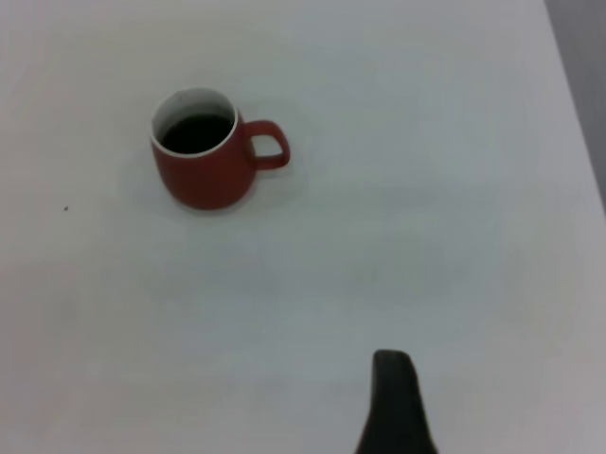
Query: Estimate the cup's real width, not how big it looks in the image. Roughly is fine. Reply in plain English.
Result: The cup measures 10 centimeters across.
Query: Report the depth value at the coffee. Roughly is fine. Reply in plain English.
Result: From the viewpoint of this photo, the coffee is 56 centimeters away.
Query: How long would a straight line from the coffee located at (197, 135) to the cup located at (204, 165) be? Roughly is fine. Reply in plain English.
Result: The vector from the coffee to the cup has a length of 7 centimeters.
